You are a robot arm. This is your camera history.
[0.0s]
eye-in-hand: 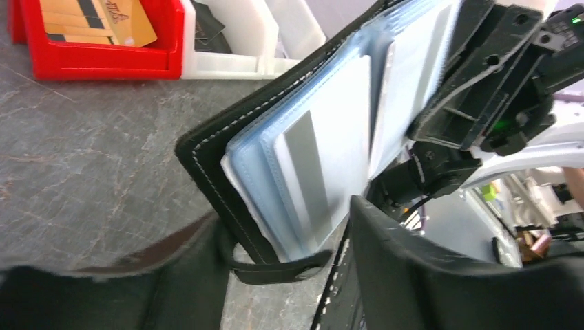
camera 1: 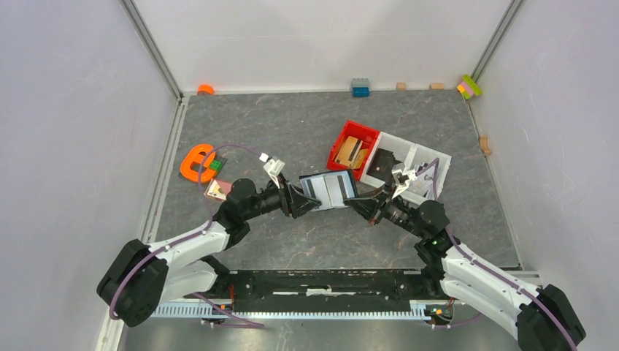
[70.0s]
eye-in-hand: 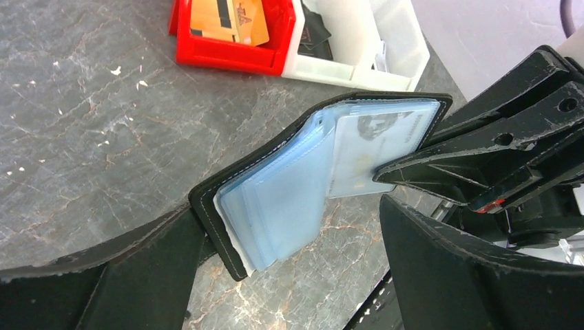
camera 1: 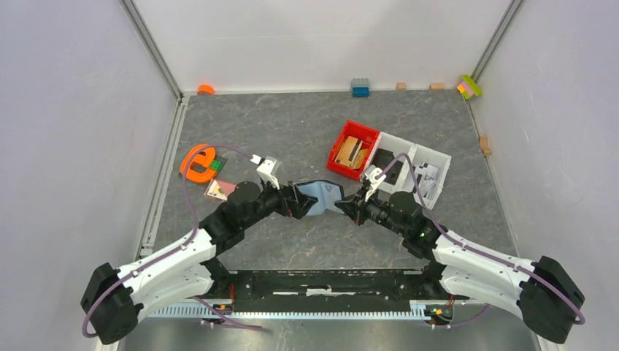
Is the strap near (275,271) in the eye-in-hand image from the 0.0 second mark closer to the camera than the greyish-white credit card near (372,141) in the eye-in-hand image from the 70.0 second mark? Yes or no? yes
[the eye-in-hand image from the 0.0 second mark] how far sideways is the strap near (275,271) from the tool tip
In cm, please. 0.6 left
